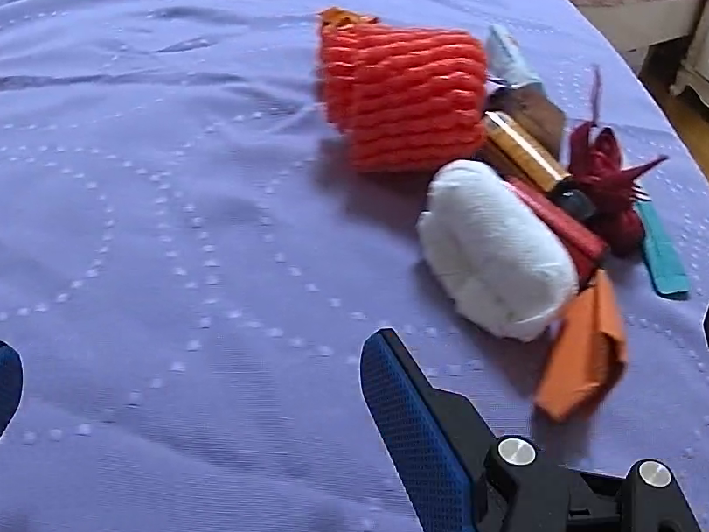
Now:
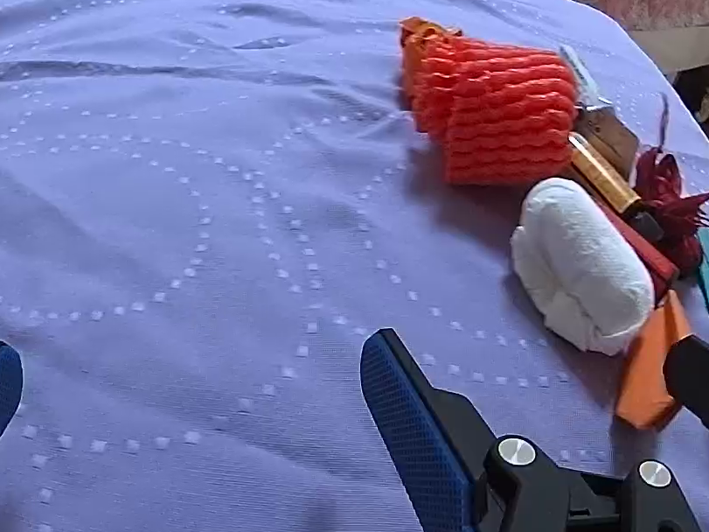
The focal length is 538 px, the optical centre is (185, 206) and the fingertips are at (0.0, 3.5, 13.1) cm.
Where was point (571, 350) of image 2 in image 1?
[485, 336]
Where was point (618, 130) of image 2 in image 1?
[544, 107]
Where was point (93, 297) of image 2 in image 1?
[0, 299]
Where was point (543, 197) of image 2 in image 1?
[446, 180]
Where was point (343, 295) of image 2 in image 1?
[239, 289]
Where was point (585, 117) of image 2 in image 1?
[509, 95]
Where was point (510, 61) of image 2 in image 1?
[412, 44]
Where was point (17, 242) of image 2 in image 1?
out of view
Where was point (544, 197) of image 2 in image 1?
[447, 180]
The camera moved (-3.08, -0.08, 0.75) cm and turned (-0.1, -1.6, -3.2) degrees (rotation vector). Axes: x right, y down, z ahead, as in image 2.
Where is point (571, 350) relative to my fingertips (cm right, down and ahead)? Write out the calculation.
Match in image 1: (485, 336)
Lens distortion: too large to triangulate
Depth ≈ 14.7 cm
Right of the camera ≈ 13.5 cm
Down from the camera ≈ 5.0 cm
From the fingertips = (right, down, depth) − fingertips = (13.5, 5.0, 14.7) − (0.0, 3.5, 13.1) = (13.5, 1.5, 1.6) cm
Between the fingers? no
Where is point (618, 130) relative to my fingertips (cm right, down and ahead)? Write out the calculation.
Match in image 1: (544, 107)
Lens distortion: too large to triangulate
Depth ≈ 18.2 cm
Right of the camera ≈ 19.6 cm
Down from the camera ≈ -3.4 cm
From the fingertips = (right, down, depth) − fingertips = (19.6, -3.4, 18.2) − (0.0, 3.5, 13.1) = (19.6, -6.9, 5.1) cm
Between the fingers? no
